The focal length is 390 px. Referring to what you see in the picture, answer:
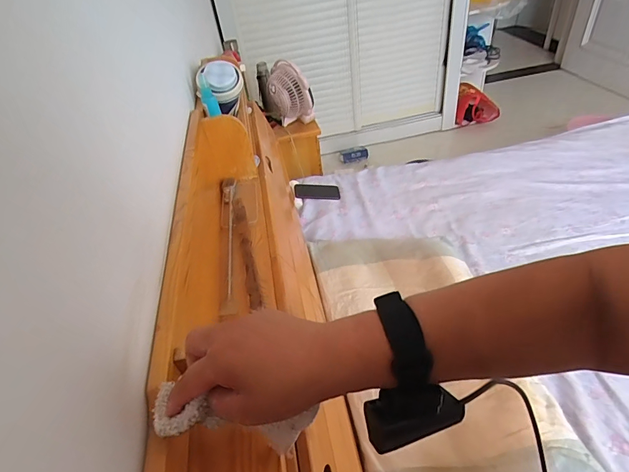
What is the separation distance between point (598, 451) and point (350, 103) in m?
1.97

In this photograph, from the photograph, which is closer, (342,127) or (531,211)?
(531,211)

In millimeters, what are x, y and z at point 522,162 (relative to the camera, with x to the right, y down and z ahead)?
(736, -262, 1369)

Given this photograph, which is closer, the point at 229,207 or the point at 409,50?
the point at 229,207

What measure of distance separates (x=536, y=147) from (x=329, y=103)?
119.7 centimetres

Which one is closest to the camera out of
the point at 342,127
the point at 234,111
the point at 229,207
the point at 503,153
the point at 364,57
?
the point at 229,207

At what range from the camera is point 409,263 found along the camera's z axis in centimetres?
97.9

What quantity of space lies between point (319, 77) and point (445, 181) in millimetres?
1183

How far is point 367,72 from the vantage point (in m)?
2.18

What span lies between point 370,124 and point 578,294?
2.23 metres

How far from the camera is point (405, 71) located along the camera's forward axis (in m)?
2.23

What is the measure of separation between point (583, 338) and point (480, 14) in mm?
2338

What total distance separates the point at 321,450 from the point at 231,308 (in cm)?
23.4

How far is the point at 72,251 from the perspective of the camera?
1.34m

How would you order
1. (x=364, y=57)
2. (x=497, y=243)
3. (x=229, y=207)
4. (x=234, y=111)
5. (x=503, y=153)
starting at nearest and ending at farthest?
1. (x=229, y=207)
2. (x=234, y=111)
3. (x=497, y=243)
4. (x=503, y=153)
5. (x=364, y=57)

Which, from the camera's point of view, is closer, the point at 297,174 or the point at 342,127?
the point at 297,174

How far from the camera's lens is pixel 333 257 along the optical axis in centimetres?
102.3

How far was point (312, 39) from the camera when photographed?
2.19 meters

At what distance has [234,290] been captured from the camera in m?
0.62

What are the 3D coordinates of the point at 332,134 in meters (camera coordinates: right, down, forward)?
(0.108, -0.616, 2.349)

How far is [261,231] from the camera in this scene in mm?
709

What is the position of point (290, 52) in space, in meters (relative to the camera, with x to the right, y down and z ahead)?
(-0.142, -1.084, 2.290)

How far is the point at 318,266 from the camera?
3.302ft
